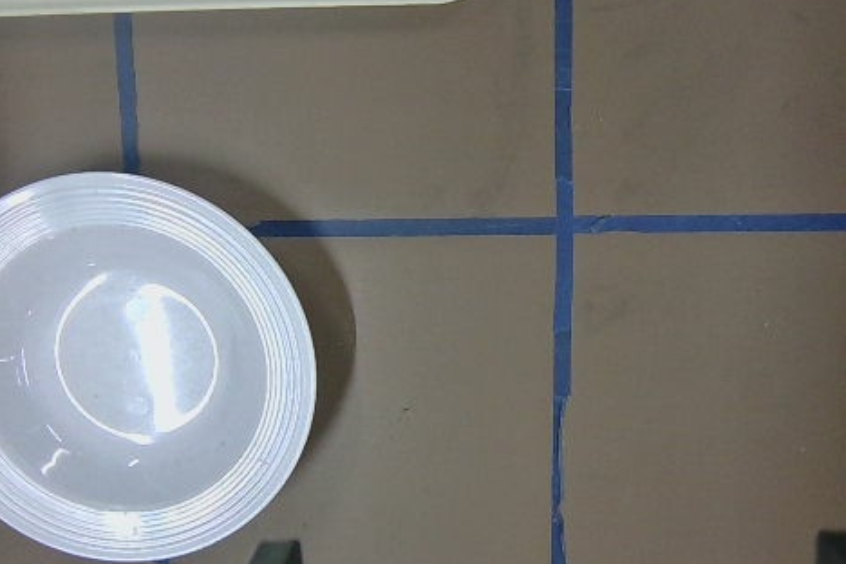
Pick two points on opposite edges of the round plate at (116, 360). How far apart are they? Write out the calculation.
Physical size: about 22.3 cm
Opposite edges: (113, 174), (113, 559)
Size in the image = 559 - 174 = 385 px
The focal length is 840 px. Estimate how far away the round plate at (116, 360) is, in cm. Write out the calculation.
Depth = focal length * physical size / size in the image = 840 * 22.3 / 385 = 48.7 cm
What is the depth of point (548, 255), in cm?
48.1
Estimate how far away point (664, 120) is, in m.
0.469
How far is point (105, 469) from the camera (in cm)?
49.0
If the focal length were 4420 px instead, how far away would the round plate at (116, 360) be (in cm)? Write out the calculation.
Depth = focal length * physical size / size in the image = 4420 * 22.3 / 385 = 256.0 cm
